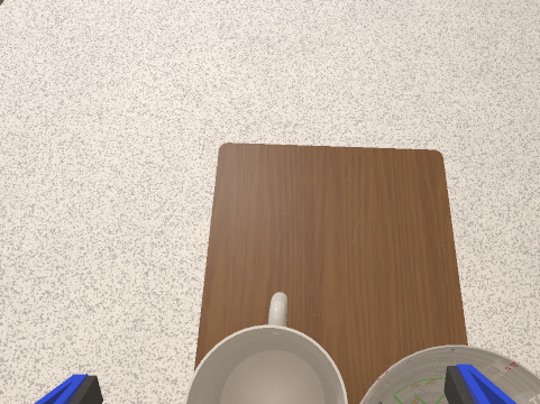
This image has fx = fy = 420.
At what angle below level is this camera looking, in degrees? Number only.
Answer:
65
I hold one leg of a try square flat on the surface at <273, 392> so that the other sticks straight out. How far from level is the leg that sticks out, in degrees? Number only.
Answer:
90
